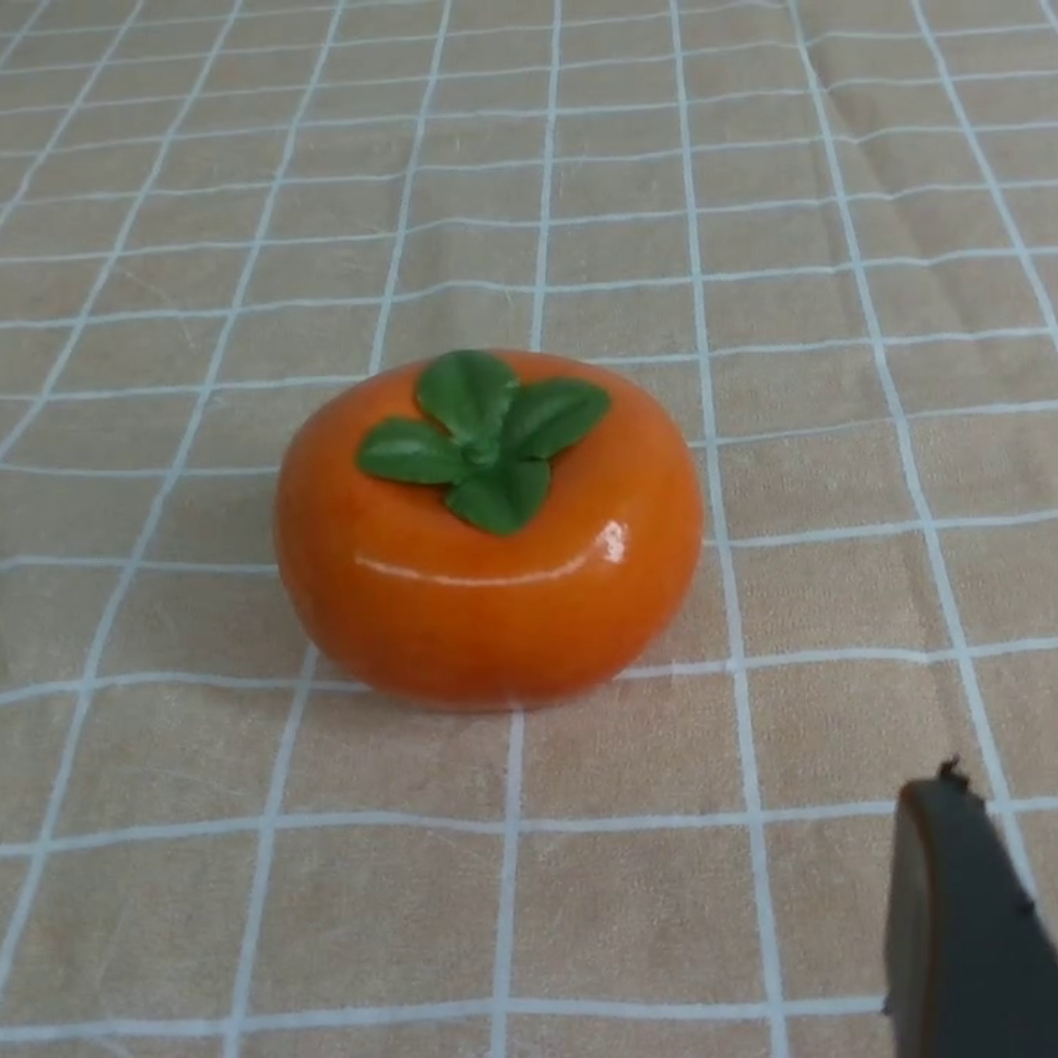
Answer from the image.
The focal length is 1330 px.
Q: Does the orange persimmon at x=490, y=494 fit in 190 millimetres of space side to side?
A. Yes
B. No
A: A. Yes
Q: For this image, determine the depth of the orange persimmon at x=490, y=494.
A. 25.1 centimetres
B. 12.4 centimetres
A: A. 25.1 centimetres
